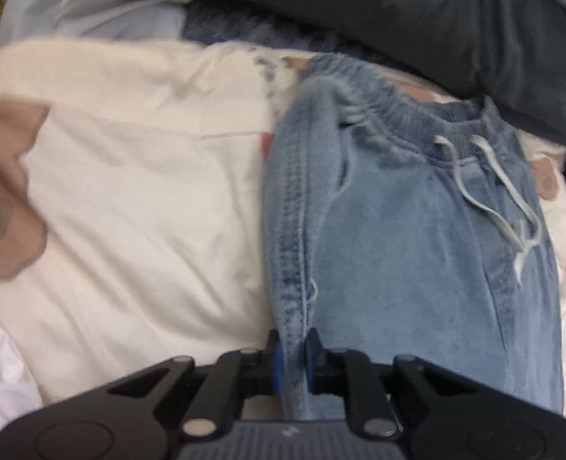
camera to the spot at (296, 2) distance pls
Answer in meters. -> 0.223 meters
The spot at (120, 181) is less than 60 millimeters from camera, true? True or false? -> false
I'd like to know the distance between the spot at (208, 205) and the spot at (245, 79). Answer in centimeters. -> 9.6 centimeters
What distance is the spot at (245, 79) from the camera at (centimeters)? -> 19.6 centimeters
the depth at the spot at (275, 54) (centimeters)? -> 22.5 centimeters
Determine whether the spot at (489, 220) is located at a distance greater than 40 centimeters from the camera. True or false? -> false
